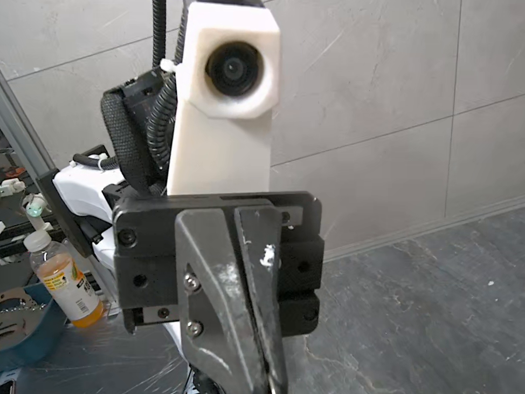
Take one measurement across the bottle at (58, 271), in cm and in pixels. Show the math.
Real size ≈ 19.7 cm
Endpoints: (31, 233), (94, 322)
Apparent size = sqrt((94 - 31)^2 + (322 - 233)^2) = 109 px
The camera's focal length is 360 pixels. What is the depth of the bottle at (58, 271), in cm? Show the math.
Distance = focal length * real size / apparent size = 360 * 19.7 / 109 = 65.1 cm
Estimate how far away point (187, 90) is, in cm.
13.3
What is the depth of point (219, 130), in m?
0.160
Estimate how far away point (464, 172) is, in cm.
75.5
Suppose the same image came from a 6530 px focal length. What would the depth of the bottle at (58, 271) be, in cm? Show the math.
Distance = focal length * real size / apparent size = 6530 * 19.7 / 109 = 1180.2 cm
